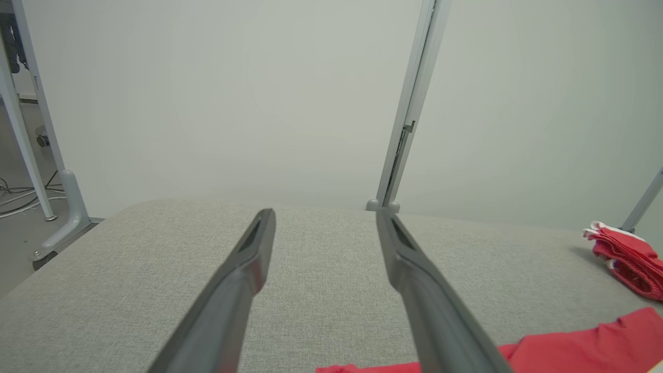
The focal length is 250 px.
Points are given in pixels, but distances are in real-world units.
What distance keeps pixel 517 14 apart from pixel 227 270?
875 mm

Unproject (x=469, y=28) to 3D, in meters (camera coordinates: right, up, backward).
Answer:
(0.355, 0.393, -0.632)

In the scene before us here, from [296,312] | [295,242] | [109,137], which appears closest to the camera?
[296,312]

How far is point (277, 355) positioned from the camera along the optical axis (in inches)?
8.44

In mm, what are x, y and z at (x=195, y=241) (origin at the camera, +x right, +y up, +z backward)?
(-182, -80, -343)

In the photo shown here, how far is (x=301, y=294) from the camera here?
0.276 metres

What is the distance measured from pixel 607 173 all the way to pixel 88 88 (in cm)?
159.9

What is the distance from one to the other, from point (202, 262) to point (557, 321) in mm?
420

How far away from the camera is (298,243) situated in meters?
0.360

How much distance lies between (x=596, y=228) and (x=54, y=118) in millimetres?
1261

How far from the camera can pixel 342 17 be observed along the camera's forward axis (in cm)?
60.9

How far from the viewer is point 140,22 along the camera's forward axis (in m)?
0.578

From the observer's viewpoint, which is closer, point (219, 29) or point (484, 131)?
point (219, 29)

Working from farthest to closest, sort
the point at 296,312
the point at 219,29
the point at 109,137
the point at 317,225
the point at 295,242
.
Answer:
the point at 109,137
the point at 219,29
the point at 317,225
the point at 295,242
the point at 296,312

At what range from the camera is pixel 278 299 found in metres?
0.266

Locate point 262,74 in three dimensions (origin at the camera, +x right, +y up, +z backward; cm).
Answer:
(-17.4, 27.5, -65.0)

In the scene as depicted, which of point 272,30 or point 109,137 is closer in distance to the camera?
point 272,30

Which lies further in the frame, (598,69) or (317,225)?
(598,69)

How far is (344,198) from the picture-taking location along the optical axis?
81.4cm

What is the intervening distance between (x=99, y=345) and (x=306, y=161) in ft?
1.963

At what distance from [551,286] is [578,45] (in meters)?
0.718

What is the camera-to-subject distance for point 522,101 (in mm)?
715

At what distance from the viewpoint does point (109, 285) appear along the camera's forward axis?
10.36 inches
